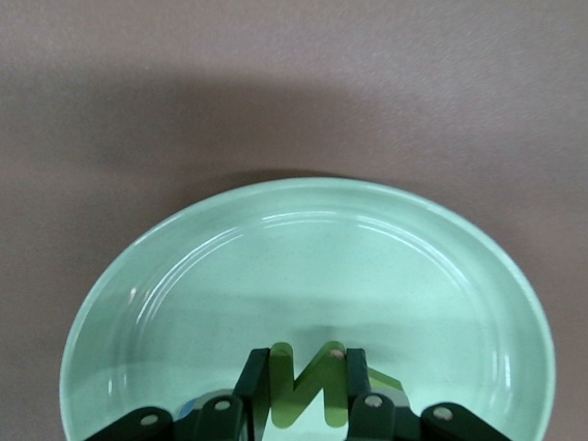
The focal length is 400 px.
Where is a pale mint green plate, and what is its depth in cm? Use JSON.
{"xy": [304, 263], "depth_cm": 16.6}
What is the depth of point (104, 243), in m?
0.162
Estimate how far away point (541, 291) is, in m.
0.180
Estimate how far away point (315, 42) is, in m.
0.145
